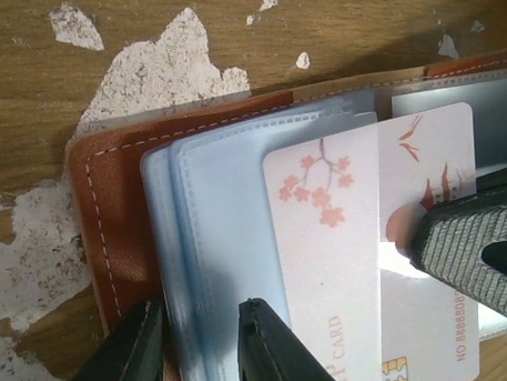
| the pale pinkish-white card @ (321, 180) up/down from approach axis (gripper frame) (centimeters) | up: 2.6 |
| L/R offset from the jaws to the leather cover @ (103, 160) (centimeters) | left: 1.9 |
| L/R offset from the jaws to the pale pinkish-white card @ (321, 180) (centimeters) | right: 2.8 |
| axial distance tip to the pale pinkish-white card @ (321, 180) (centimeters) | 2.0 |
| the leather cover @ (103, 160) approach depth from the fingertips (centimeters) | 0.7 |
